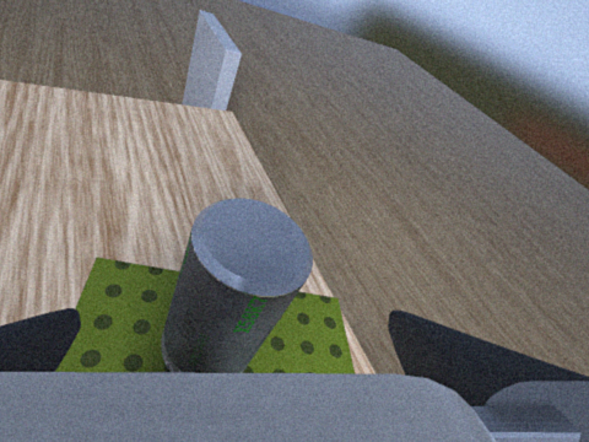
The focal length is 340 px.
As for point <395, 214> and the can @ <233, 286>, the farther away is point <395, 214>.
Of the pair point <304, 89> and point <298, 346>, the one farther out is point <304, 89>.
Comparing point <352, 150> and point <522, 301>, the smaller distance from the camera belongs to point <522, 301>.
